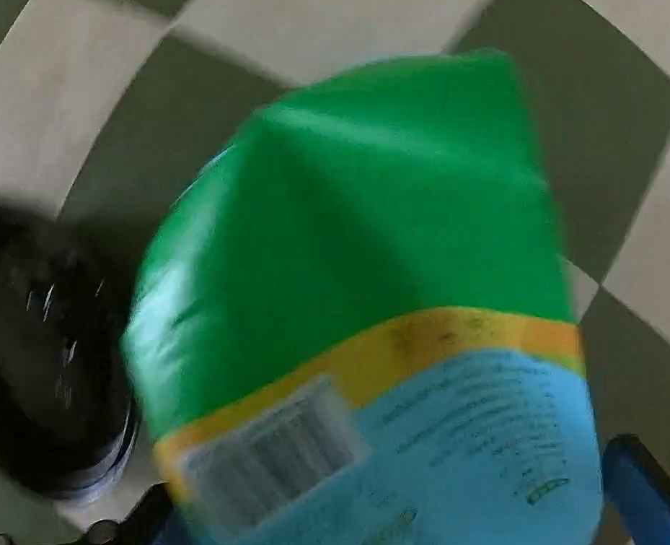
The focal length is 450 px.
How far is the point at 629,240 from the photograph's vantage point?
11.5 cm

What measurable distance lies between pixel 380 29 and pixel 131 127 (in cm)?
7.6

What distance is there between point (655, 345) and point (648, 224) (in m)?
0.04

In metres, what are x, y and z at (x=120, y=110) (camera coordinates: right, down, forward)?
(-0.065, -0.048, 0.115)

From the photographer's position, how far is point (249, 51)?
0.11 meters

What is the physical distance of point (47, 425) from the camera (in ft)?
0.37

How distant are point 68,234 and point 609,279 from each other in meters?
0.16

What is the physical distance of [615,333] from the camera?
11.6cm

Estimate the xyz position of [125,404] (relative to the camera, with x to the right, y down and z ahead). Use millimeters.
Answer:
(-64, 37, 118)

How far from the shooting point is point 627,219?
0.376ft

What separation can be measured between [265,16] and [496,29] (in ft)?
0.22

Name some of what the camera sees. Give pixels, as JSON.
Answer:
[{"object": "black lid", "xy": [34, 355]}]

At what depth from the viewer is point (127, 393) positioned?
11.8cm

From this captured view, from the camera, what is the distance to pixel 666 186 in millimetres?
113

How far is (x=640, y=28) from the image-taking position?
11.0 cm
